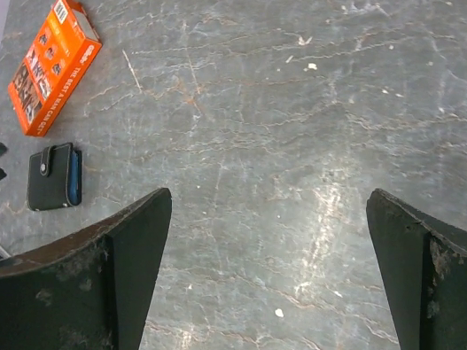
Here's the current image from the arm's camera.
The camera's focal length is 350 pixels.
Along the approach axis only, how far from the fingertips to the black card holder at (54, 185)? The black card holder: 17.2 centimetres.
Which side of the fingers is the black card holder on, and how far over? For the black card holder: 27.5 centimetres left.
